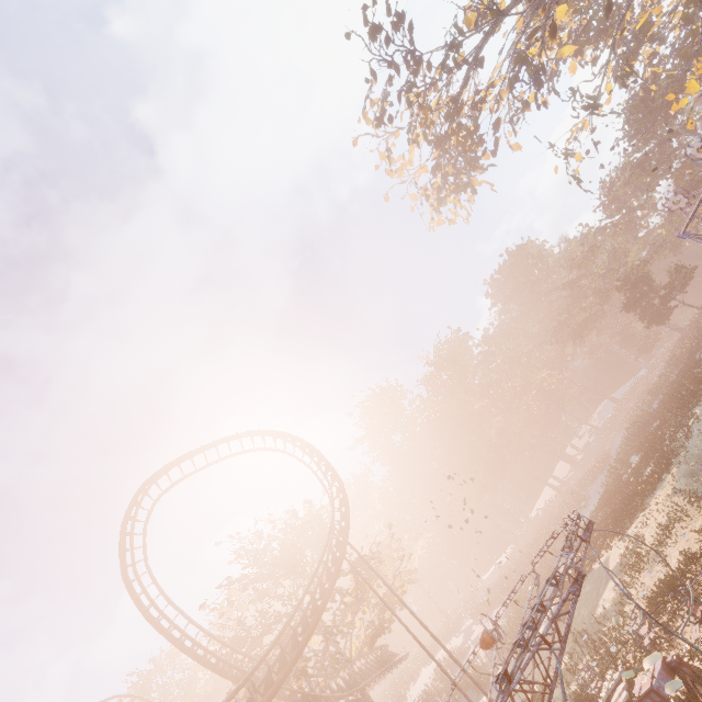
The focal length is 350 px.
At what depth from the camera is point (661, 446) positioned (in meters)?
22.6

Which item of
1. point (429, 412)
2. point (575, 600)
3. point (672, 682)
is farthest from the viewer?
point (429, 412)

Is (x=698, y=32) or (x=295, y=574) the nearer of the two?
(x=295, y=574)

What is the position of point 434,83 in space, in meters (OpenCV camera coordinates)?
(4.97, -15.83, 20.80)

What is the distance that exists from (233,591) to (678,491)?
27956mm

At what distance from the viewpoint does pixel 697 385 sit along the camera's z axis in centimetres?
2261

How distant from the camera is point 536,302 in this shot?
192 feet

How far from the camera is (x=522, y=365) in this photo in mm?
64250

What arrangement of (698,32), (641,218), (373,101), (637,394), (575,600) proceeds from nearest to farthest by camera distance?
(575,600), (373,101), (698,32), (641,218), (637,394)

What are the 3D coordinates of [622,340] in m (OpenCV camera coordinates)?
(43.36, -1.66, 56.06)

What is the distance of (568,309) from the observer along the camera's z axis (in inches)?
1972

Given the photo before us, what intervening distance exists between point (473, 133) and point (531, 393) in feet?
190

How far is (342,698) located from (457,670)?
18.6m

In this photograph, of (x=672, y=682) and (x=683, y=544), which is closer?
(x=672, y=682)

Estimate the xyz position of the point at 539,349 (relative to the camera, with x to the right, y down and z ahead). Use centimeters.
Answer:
(4170, -36, 7781)

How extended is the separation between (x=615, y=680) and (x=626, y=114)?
196ft

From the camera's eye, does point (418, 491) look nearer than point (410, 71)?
No

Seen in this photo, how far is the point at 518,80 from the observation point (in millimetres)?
23828

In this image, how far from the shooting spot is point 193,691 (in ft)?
174

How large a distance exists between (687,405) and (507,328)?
195 feet

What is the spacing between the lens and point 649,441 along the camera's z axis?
27047mm

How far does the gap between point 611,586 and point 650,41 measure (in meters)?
44.1

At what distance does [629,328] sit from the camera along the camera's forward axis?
57.1 m
